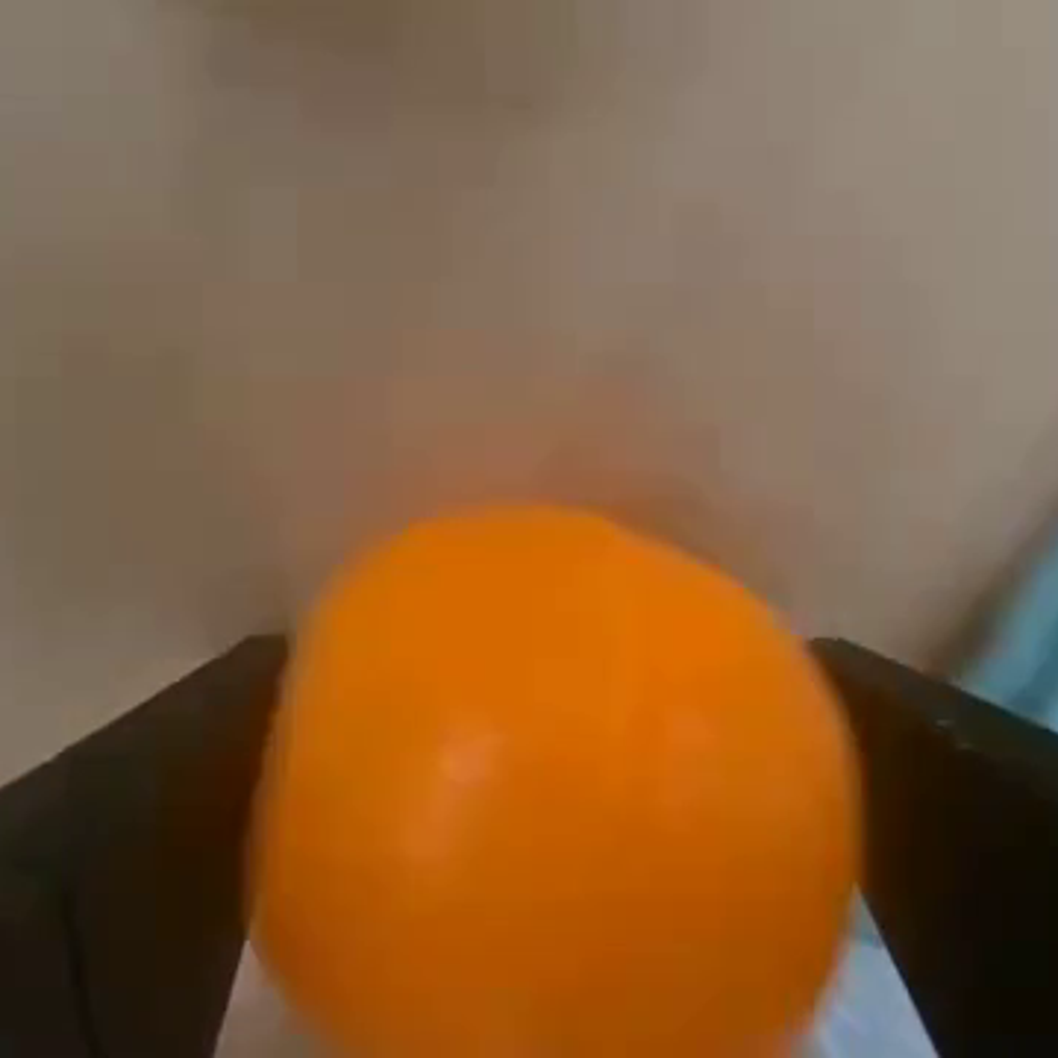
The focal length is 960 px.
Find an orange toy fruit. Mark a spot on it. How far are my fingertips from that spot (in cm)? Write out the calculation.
Where the fingertips would meet: pixel (526, 684), depth ≈ 10.9 cm
Orange toy fruit: pixel (551, 883), depth ≈ 7.5 cm
Ahead = object depth − fingertip depth = 7.5 − 10.9 = -3.4 cm
Right of the fingertips ≈ -0.1 cm
Down from the fingertips ≈ 1.0 cm
Straight-line distance = √(ahead² + right² + down²) = √((-3.4)² + (-0.1)² + 1.0²) = 3.5 cm
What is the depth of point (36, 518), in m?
0.099
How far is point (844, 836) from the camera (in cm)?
8.3
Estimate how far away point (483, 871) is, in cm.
7.5
